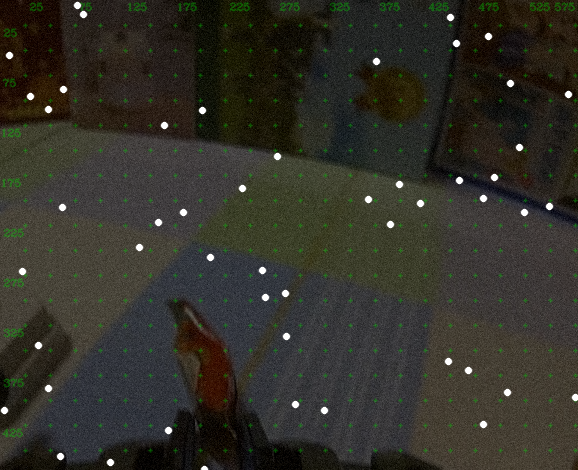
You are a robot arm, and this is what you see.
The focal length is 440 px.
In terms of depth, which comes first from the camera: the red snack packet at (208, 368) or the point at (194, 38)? The red snack packet at (208, 368)
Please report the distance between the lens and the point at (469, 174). 39 cm
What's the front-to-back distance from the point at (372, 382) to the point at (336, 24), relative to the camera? 13 cm
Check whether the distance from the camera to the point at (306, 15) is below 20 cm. No
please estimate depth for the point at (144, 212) 29 cm
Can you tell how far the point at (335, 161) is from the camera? 38 cm
